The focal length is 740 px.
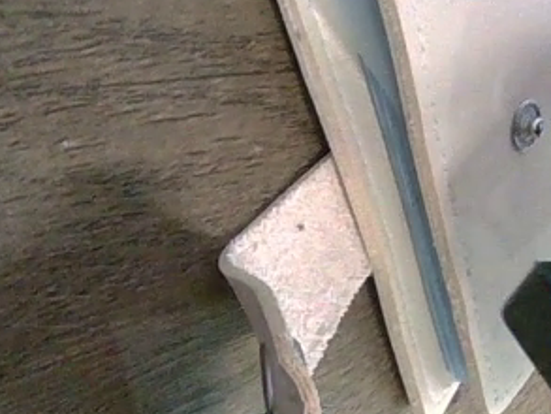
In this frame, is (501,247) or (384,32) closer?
(384,32)

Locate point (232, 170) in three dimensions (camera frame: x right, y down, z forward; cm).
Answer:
(-0.6, -0.5, 10.1)

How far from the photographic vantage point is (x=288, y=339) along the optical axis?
9.8 cm

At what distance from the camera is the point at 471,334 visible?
12.6 cm

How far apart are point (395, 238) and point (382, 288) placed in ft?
0.034

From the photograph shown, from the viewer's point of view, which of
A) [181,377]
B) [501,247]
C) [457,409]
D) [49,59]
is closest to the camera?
[49,59]

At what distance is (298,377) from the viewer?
9.5 centimetres

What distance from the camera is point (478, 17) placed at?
11.2 cm

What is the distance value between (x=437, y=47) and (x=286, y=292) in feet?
0.136

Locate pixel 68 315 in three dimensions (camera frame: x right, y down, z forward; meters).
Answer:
(-0.024, 0.012, 0.084)

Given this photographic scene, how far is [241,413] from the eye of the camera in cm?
10.9

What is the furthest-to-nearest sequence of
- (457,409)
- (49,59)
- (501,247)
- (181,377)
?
(457,409) > (501,247) > (181,377) > (49,59)

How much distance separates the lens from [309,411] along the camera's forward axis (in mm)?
88

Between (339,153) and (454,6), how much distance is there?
0.089 ft

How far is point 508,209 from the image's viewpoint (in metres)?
0.128

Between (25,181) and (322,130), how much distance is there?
1.98 inches

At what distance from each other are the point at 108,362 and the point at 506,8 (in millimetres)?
81

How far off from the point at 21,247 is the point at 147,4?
0.032 metres

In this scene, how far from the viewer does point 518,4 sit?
0.120 m

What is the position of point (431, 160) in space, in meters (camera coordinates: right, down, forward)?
(0.023, -0.007, 0.109)

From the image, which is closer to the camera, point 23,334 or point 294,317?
point 23,334

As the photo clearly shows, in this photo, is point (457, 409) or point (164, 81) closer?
point (164, 81)

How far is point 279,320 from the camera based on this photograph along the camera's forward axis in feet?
0.324
